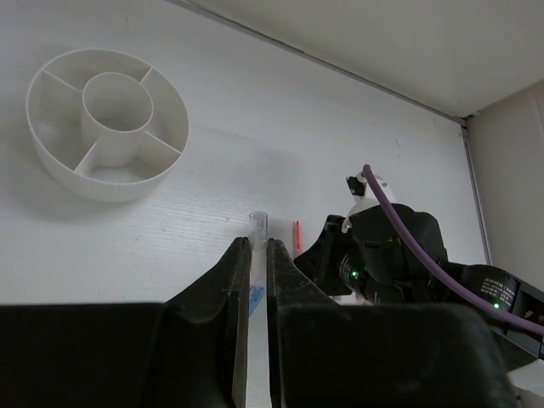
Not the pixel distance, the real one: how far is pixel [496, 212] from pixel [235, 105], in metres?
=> approximately 0.706 m
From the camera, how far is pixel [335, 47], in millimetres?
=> approximately 637 mm
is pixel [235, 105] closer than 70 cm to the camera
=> yes
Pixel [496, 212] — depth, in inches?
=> approximately 32.4 in
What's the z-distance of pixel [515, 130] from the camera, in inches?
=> approximately 31.8 in
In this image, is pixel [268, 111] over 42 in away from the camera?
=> no
